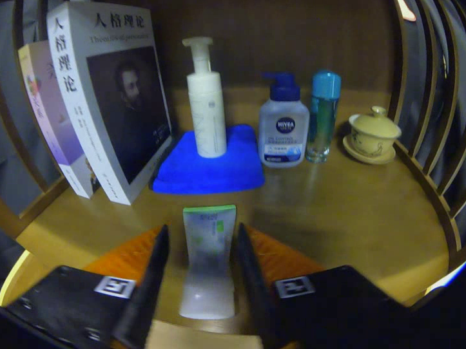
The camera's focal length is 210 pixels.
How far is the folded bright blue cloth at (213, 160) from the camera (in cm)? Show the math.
Actual size ≈ 12.5 cm
Edge pixels: (160, 168), (258, 155)
Size in the image = √((258 - 160)² + (168 - 155)²) = 99 px
Distance = focal length · actual size / size in the image = 210 · 12.5 / 99 = 26.5 cm
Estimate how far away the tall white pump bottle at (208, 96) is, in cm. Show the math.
Actual size ≈ 4.2 cm
Edge pixels: (189, 99), (222, 95)
Size in the image = √((222 - 189)² + (99 - 95)²) = 33 px
Distance = focal length · actual size / size in the image = 210 · 4.2 / 33 = 26.7 cm
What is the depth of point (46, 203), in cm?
22.8
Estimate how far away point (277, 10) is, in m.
0.244
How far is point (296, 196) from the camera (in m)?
0.219
